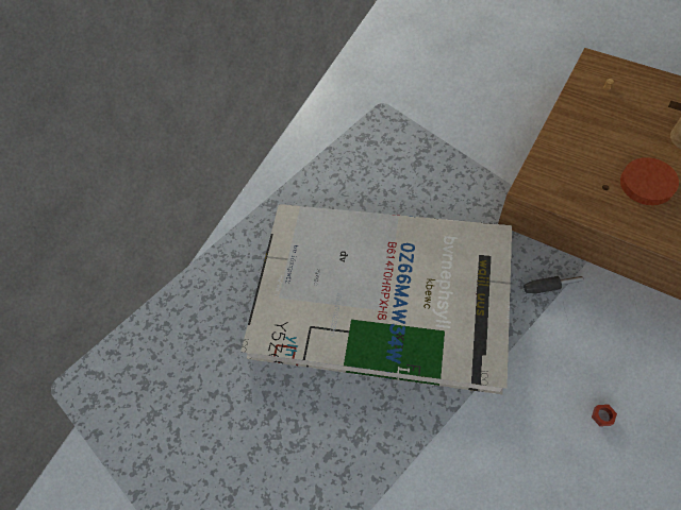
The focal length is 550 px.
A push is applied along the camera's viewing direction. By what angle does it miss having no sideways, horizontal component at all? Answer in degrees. 28 deg
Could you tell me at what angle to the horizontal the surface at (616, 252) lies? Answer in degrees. 90 deg
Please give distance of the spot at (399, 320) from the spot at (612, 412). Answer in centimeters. 15.2 centimeters
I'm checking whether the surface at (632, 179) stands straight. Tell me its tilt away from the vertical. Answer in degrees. 90 deg
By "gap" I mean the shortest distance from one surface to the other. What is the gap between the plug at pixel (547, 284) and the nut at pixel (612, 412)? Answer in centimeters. 8.6 centimeters
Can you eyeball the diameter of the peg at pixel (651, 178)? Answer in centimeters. 3.7 centimeters
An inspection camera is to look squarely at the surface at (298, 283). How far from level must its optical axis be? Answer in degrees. 90 deg
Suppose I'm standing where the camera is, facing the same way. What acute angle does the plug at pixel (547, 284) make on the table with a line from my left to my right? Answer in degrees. 9 deg
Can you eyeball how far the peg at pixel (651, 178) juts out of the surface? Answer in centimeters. 0.7 centimeters
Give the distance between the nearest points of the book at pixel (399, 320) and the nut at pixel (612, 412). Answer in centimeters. 5.9 centimeters
